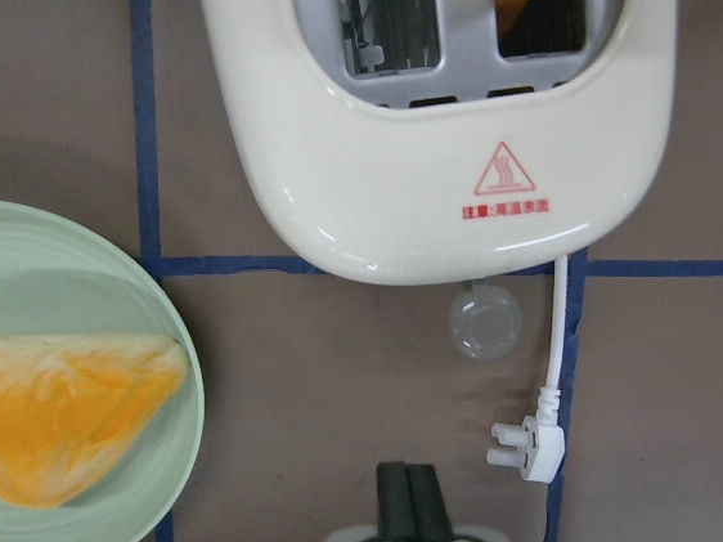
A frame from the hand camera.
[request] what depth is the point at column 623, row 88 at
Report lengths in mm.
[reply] 167 millimetres.
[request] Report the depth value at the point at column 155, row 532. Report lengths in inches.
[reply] 13.2 inches.
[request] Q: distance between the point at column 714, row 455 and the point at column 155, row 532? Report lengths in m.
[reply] 0.353 metres.
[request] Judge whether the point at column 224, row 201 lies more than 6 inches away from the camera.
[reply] Yes.
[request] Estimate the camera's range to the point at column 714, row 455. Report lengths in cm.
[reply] 38.4 centimetres.
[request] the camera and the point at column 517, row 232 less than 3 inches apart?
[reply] No.
